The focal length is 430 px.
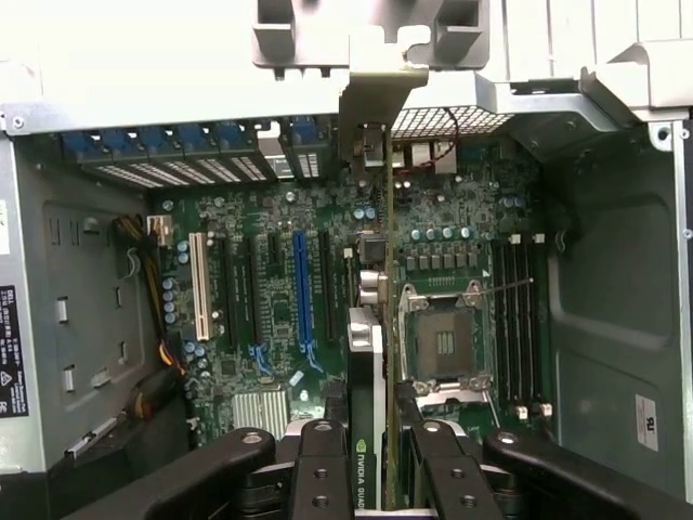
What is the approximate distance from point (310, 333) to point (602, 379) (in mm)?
217

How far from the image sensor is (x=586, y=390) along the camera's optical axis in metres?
0.318

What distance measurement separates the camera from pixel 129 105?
0.651ft

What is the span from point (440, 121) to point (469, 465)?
0.796 ft

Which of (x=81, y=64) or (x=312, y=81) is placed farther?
(x=81, y=64)

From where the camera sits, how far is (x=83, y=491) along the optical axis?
0.224 m

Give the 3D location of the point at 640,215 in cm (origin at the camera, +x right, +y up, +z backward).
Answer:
(17.0, 2.9, -24.3)

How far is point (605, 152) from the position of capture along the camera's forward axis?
0.261m

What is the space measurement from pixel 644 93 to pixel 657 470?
211mm

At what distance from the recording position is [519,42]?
0.375 metres

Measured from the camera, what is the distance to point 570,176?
31.8cm

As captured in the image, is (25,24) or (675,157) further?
(25,24)

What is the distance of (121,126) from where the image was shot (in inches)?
7.87

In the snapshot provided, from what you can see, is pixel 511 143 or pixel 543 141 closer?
pixel 543 141

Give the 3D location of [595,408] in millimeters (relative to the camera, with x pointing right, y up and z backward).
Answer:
(183, -105, -308)

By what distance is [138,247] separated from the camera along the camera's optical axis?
0.288 meters

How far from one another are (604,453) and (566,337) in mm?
87
